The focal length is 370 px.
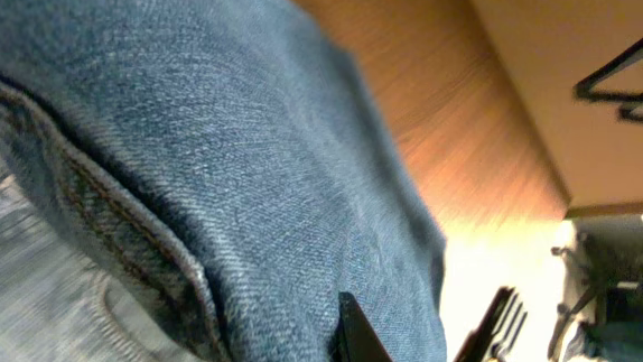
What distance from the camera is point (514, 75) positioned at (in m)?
0.785

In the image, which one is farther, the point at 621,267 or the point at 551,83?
the point at 621,267

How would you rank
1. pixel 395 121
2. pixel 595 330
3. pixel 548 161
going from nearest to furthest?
pixel 395 121 < pixel 548 161 < pixel 595 330

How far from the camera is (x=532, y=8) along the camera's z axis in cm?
70.0

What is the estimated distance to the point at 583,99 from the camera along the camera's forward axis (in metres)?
0.344

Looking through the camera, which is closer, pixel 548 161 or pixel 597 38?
pixel 597 38

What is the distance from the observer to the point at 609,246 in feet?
8.611

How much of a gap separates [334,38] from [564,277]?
2883 millimetres

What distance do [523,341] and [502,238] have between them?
0.177 meters

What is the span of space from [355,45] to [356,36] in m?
0.015

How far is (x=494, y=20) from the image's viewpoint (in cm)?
74.9

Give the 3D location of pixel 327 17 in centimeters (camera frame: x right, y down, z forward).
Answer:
(0.9, -23.4, 52.1)

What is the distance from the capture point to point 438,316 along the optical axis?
1.736 ft

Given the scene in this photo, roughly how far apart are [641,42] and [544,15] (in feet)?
1.560

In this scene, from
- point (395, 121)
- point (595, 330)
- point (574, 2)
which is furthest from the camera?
point (595, 330)

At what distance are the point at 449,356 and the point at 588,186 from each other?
0.559 meters

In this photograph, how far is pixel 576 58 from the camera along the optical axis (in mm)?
701

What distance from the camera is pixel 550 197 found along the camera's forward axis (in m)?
0.778

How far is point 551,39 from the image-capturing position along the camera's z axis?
2.328 ft

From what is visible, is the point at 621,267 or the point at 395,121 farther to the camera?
the point at 621,267

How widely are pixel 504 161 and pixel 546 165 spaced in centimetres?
16.7

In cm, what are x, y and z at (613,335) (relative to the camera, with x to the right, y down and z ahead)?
(182.5, 96.7, 224.1)

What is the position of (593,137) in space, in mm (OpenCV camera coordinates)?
(567, -91, 752)
